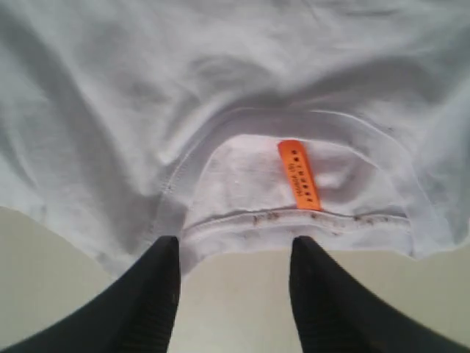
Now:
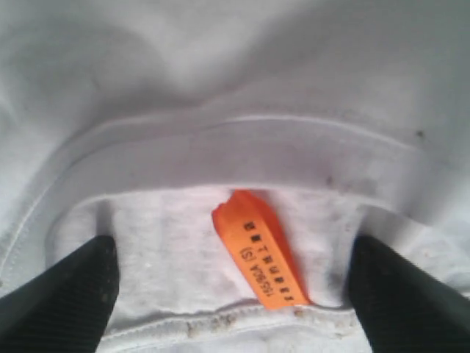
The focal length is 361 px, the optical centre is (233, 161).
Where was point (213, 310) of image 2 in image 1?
[269, 209]
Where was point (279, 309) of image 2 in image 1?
[303, 212]
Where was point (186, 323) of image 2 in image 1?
[253, 216]
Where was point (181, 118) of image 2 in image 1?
[278, 107]
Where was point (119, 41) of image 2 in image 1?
[257, 68]
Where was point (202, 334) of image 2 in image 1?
[261, 222]
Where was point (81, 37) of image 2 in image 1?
[241, 64]
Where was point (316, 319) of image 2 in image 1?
[323, 220]
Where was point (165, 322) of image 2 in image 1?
[241, 215]
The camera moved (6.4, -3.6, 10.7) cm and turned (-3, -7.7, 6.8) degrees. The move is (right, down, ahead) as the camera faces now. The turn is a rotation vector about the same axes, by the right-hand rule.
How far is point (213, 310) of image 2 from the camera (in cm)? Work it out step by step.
Same point in image 1: (269, 209)
Lens distortion: small
Corrected for the turn = (269, 209) rotated by (3, 7.7, -6.8) degrees = (323, 183)
Shift in y = 183 - 310 = -127 px
Pixels from centre = 183 - 161 = 22 px
Depth = (focal length × move down - pixels from centre × move ahead) / shift = (361 × (-3.6) - 22 × 10.7) / (-127) = (-1299.6 - 235.4) / (-127) = -1535 / (-127) = 12.1 cm
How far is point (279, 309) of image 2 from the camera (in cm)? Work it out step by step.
Same point in image 1: (303, 212)
Lens distortion: small
Corrected for the turn = (303, 212) rotated by (3, 7.7, -6.8) degrees = (359, 183)
Shift in y = 183 - 309 = -126 px
Pixels from centre = 183 - 161 = 22 px
Depth = (focal length × move down - pixels from centre × move ahead) / shift = (361 × (-3.6) - 22 × 10.7) / (-126) = (-1299.6 - 235.4) / (-126) = -1535 / (-126) = 12.2 cm
